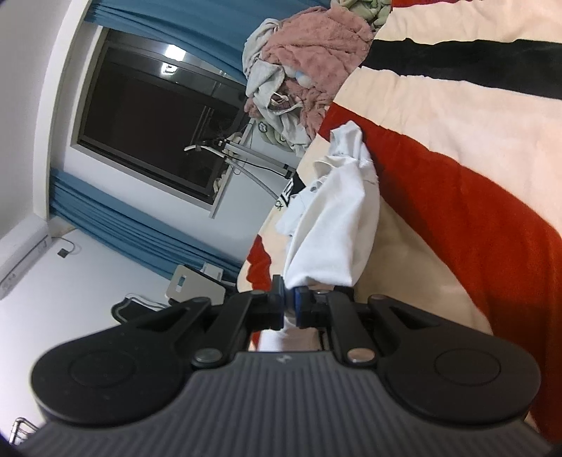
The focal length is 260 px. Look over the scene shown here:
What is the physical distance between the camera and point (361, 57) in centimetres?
91.7

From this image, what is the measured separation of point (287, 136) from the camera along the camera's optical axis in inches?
51.15

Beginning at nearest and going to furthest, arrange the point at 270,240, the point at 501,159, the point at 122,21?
the point at 501,159 → the point at 270,240 → the point at 122,21

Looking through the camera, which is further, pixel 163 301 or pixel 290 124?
pixel 163 301

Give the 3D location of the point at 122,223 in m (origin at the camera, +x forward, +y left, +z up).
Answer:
(1.902, 1.381, -0.051)

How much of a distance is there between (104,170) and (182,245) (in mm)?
966

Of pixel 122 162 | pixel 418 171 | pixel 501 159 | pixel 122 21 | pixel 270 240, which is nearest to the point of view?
pixel 501 159

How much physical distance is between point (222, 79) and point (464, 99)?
5.906 ft

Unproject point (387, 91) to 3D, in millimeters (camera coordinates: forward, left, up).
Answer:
(430, -195, 242)

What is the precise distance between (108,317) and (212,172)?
1.39 meters

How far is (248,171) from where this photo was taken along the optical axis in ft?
5.39

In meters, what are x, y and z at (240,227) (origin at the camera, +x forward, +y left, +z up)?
(2.079, 0.364, -0.079)

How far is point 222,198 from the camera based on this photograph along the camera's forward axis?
196.4 cm

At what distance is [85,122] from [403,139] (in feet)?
7.95

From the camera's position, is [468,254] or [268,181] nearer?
[468,254]

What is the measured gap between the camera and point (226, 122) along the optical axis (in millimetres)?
1835

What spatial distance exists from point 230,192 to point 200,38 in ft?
3.80

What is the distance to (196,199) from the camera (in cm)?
198.8

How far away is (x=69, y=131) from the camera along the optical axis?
1559 millimetres

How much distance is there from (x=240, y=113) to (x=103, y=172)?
4.228 ft

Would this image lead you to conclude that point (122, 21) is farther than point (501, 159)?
Yes

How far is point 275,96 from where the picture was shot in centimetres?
115.1

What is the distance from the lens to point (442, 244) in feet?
0.70
